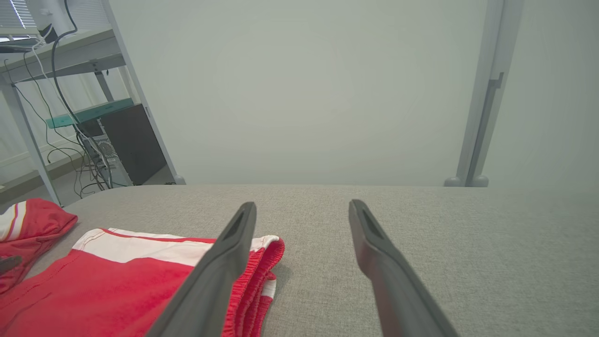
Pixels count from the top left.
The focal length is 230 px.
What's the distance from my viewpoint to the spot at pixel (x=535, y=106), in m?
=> 0.508 m or so.
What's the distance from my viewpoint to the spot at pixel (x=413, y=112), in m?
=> 0.581 m or so.
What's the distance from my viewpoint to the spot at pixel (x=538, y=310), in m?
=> 0.182 m or so.
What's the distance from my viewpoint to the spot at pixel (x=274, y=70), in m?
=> 0.616 m or so.
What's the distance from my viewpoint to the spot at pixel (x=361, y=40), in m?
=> 0.535 m or so.
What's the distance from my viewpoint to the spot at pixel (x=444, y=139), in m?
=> 0.593 m or so.
